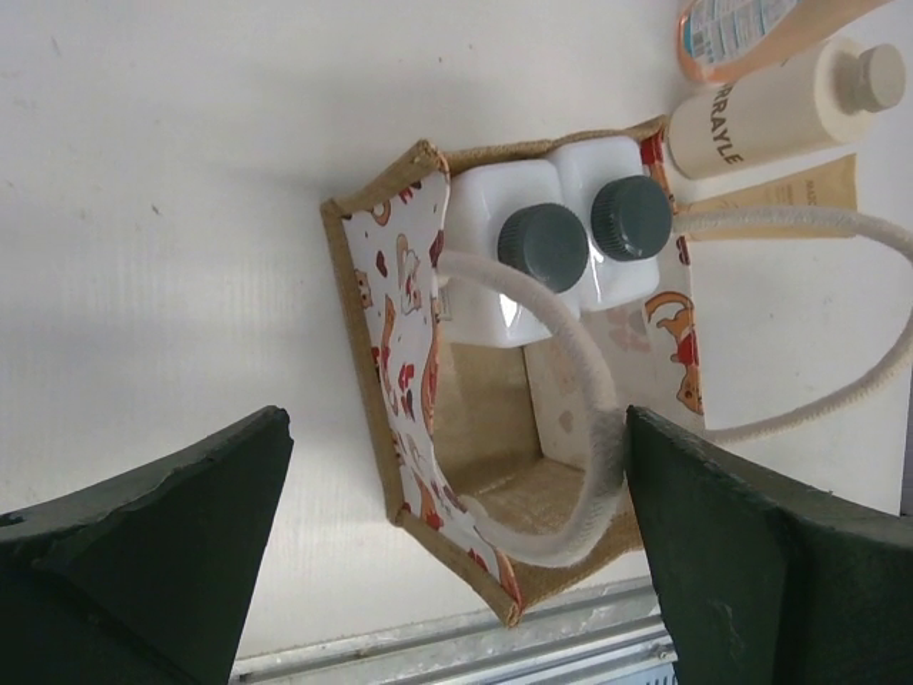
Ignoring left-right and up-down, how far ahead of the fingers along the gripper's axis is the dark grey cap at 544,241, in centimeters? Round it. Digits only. 9
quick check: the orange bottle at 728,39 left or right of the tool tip right
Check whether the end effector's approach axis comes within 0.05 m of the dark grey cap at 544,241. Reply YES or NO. YES.
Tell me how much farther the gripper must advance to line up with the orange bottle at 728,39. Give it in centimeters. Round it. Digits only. 38
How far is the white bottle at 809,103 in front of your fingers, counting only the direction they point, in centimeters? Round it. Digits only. 28
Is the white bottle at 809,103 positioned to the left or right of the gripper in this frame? right
